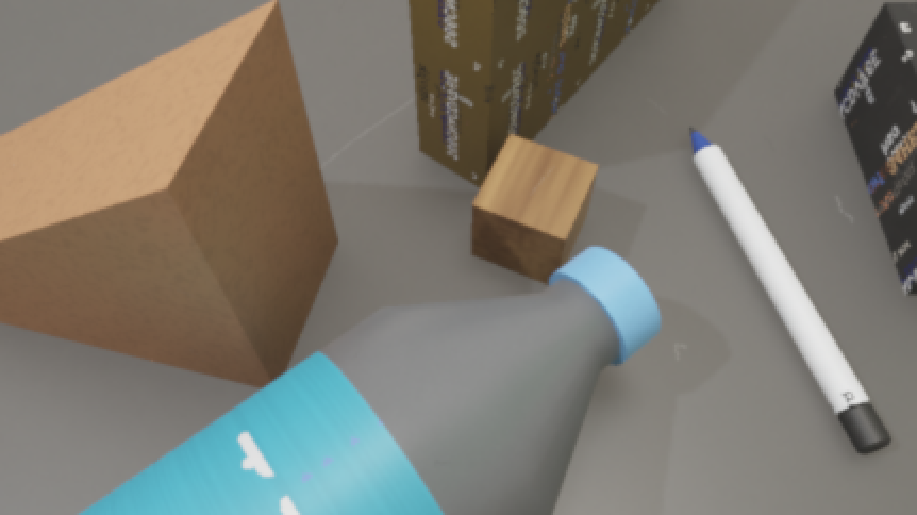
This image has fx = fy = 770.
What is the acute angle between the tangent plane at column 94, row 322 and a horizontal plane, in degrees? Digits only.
90
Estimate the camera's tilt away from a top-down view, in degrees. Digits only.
30
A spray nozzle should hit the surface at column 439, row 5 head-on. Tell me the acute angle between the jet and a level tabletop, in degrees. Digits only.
0
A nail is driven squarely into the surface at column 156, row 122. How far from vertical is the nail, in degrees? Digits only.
36
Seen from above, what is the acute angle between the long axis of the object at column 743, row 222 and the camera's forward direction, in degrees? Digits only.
15
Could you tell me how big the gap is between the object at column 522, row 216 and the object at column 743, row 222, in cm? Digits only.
4.5
